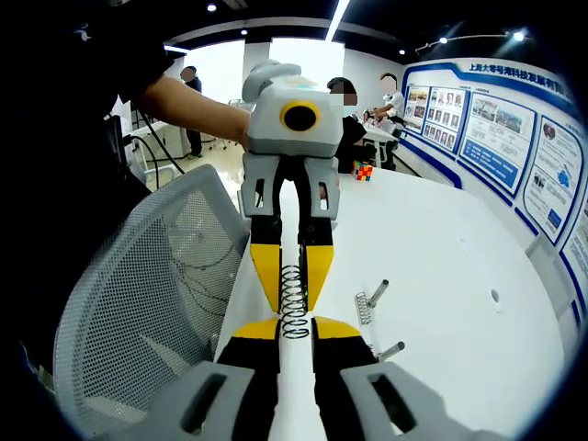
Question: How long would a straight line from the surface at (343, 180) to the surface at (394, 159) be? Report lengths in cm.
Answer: It comes to 415.3 cm.

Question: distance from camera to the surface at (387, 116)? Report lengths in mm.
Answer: Close to 2235 mm.

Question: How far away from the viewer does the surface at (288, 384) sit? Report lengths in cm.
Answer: Somewhere near 17.5 cm.

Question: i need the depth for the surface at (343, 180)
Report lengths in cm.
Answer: Somewhere near 64.0 cm.

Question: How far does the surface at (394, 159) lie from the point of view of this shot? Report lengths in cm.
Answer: The camera is 392.8 cm from the surface at (394, 159).

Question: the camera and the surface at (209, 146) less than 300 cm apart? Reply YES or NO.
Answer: NO.

